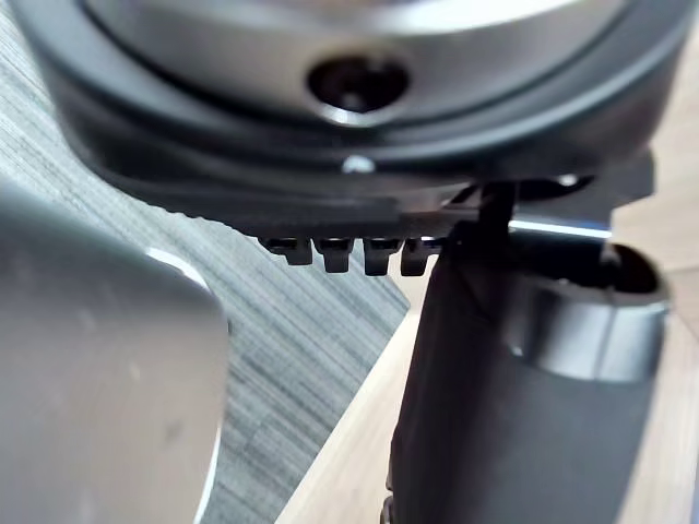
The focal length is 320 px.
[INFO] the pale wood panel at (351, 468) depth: 53.9 cm
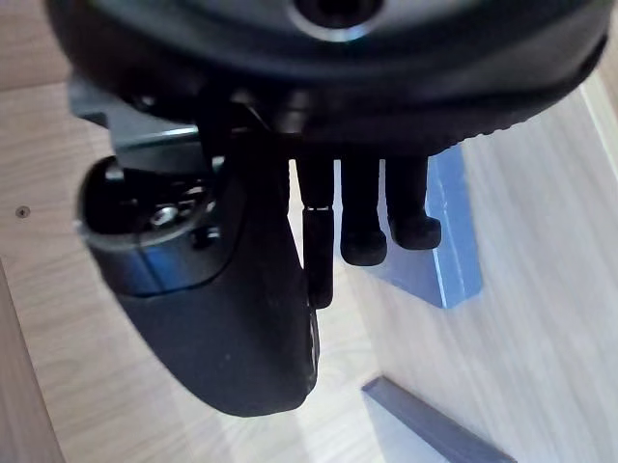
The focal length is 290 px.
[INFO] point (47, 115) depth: 32.3 cm
